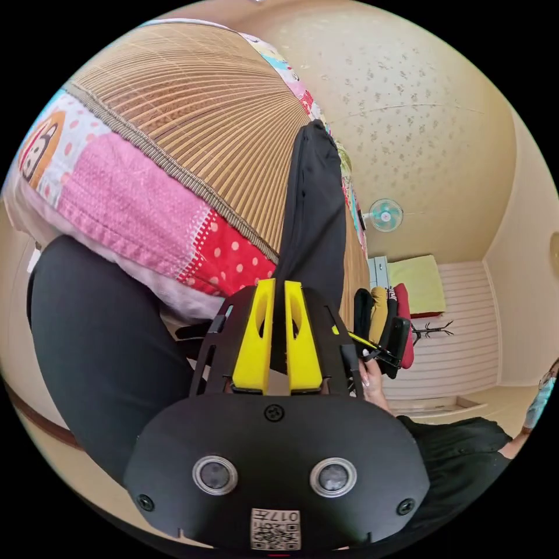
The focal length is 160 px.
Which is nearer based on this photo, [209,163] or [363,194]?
[209,163]

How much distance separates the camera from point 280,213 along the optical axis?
26.0 centimetres

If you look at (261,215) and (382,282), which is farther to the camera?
(382,282)

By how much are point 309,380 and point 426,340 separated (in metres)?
3.168

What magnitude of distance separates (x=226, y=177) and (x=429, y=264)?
320.3 cm

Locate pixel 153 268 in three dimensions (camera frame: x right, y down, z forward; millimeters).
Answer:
(-115, -15, 119)

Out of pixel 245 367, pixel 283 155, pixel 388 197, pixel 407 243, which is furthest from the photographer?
pixel 407 243

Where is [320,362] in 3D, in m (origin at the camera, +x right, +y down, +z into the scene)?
(0.017, 0.035, 0.069)

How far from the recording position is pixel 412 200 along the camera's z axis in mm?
1500

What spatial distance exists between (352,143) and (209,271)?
1841 mm

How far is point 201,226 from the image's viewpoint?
0.472 feet

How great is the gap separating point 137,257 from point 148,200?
4.9 cm

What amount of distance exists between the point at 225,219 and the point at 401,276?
300.6cm

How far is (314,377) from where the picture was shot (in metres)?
0.064

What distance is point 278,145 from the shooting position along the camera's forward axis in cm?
27.0

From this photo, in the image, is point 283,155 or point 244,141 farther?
point 283,155

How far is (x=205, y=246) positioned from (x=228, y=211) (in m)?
0.048

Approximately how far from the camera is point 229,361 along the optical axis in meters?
0.068

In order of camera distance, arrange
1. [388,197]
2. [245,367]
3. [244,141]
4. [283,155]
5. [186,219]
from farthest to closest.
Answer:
[388,197], [283,155], [244,141], [186,219], [245,367]

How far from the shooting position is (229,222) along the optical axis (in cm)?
16.6

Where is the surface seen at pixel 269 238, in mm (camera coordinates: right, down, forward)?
(-18, -66, 227)

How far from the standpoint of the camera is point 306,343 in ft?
0.256

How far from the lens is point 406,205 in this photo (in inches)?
63.32
